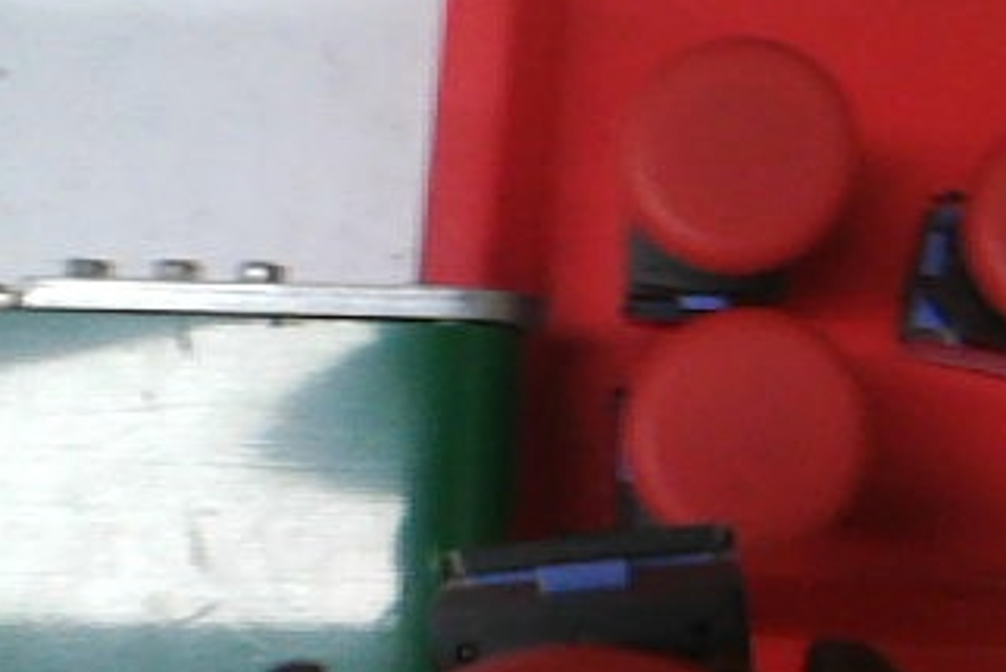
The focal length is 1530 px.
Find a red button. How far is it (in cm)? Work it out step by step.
Location: (735, 139)
Edge pixels: (624, 170), (851, 142)
Apparent size = √((851 − 624)² + (170 − 142)²) = 229 px
Physical size ≈ 3.5 cm
Distance from the camera = focal length × physical size / apparent size = 1530 × 3.5 / 229 = 23.4 cm
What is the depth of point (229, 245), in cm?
31.1
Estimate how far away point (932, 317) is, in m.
0.29
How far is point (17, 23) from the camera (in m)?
0.32
